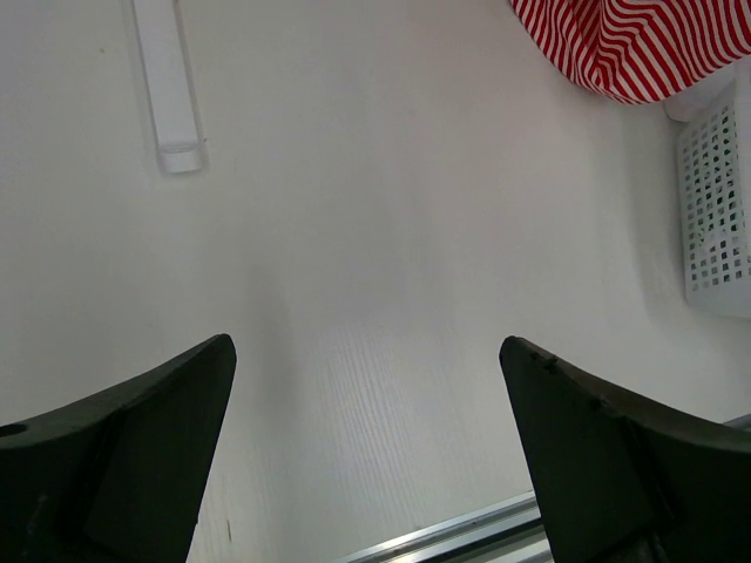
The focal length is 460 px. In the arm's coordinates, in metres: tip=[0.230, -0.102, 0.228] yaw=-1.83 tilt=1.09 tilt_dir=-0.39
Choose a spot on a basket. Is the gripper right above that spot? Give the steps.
Basket: at (716, 141)
Spot straight below the gripper: (305, 364)
Error right in the image ≈ 0.360 m
Error up in the image ≈ 0.208 m
Image right, in the arm's axes = (cos(yaw), sin(yaw)) = (cos(-1.83), sin(-1.83)) = (-0.256, -0.967)
Image up, in the arm's axes = (-sin(yaw), cos(yaw)) = (0.967, -0.256)
Move = error right × image right + error up × image up = 0.360 × (-0.256, -0.967) + 0.208 × (0.967, -0.256) = (0.109, -0.401) m
Goal = tip + move = (0.230, -0.102) + (0.109, -0.401) = (0.339, -0.503) m
Distance to move = √(0.109² + (-0.401)²) = 0.416 m
Lined up (within 0.02 m)? 0.416 ≥ 0.02, so no
